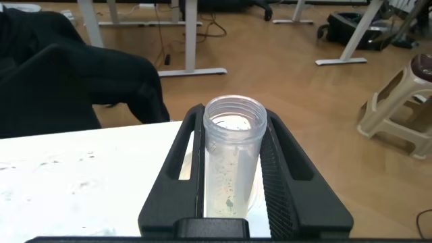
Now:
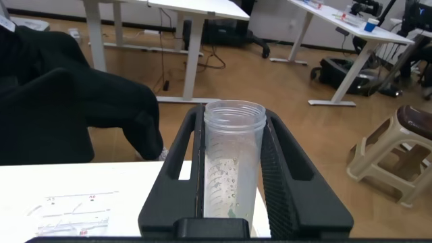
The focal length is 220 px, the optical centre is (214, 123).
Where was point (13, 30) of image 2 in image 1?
[1, 10]
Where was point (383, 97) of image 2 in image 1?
[396, 50]
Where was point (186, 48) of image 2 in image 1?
[183, 19]
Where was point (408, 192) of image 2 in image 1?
[422, 143]
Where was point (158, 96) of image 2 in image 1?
[159, 71]
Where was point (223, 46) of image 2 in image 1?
[222, 13]
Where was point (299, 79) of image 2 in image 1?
[305, 39]
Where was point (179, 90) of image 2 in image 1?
[180, 62]
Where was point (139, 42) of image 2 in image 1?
[135, 17]
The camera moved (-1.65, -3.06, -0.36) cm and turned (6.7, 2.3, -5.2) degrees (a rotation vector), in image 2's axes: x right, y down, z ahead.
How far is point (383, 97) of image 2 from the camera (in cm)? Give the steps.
In image 1: (396, 50)
Lens distortion: small
With the camera's turn undone = (396, 50) rotated by (-6.7, -2.3, 5.2) degrees = (381, 95)
Parallax in x = 381 - 383 = -2 px, too small to triangulate
Estimated depth ≈ 249.9 cm
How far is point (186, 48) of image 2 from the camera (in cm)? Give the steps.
In image 1: (183, 19)
Lens distortion: small
With the camera's turn undone = (183, 19) rotated by (-6.7, -2.3, 5.2) degrees = (184, 46)
Parallax in x = 184 - 186 = -2 px, too small to triangulate
Estimated depth ≈ 251.5 cm
